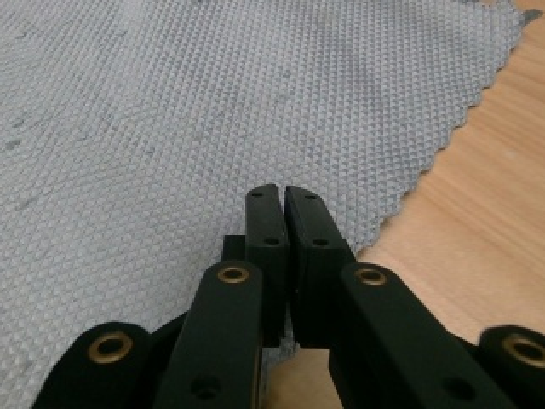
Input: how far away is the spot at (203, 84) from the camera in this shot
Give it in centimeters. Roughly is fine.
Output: 13
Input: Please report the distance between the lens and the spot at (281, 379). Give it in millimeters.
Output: 105
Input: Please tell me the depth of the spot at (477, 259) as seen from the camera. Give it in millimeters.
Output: 118
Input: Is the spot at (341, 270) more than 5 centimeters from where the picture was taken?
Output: yes
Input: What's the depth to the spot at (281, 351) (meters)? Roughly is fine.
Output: 0.10
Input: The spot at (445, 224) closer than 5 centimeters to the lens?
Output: no
